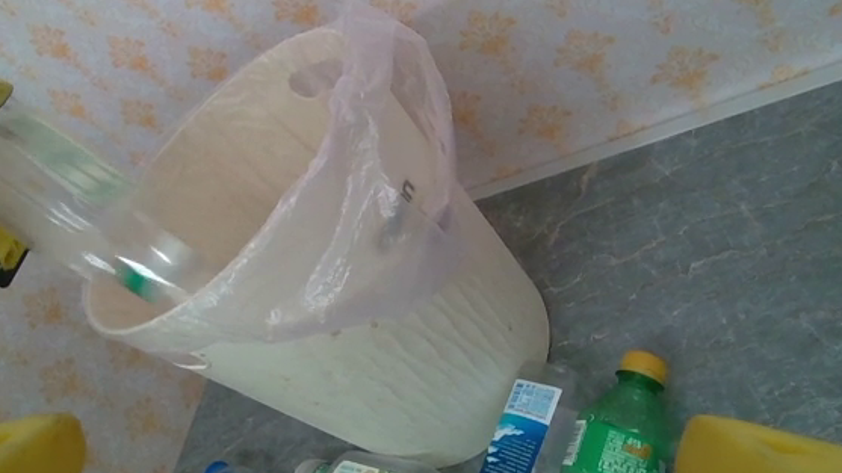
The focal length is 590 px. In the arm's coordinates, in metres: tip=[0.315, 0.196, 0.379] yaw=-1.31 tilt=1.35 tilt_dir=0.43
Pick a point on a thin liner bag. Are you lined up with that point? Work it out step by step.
Thin liner bag: pixel (375, 153)
Spot straight below the gripper: below the image
Error right in the image ≈ -0.059 m
Error up in the image ≈ 0.209 m
Image right, in the arm's axes = (cos(yaw), sin(yaw)) = (cos(-1.31), sin(-1.31)) = (0.258, -0.966)
Image up, in the arm's axes = (-sin(yaw), cos(yaw)) = (0.966, 0.258)
Move = error right · image right + error up · image up = -0.059 · (0.258, -0.966) + 0.209 · (0.966, 0.258) = (0.187, 0.111) m
Goal = tip + move = (0.315, 0.196) + (0.187, 0.111) = (0.502, 0.307) m
Length of the move = √(0.187² + 0.111²) = 0.217 m
Lined up (within 0.02 m)? 0.217 ≥ 0.02, so no
